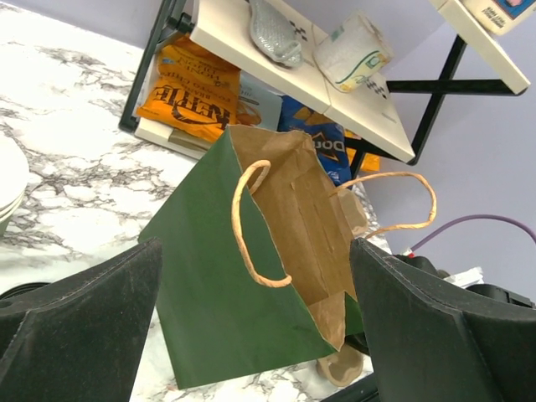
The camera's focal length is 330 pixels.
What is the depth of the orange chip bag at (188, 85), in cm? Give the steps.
True span ≈ 14.8 cm
Opposite edges: (160, 74), (237, 105)
Apparent span = √((237 - 160)² + (105 - 74)²) = 83 px
Distance = focal length · true span / apparent span = 330 · 14.8 / 83 = 58.8 cm
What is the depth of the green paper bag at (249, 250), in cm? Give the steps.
True span ≈ 20.6 cm
Opposite edges: (220, 138), (279, 367)
Apparent span = √((279 - 220)² + (367 - 138)²) = 236 px
Distance = focal length · true span / apparent span = 330 · 20.6 / 236 = 28.8 cm
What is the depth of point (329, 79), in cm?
55.3
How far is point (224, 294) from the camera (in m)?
0.320
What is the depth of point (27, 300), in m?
0.081
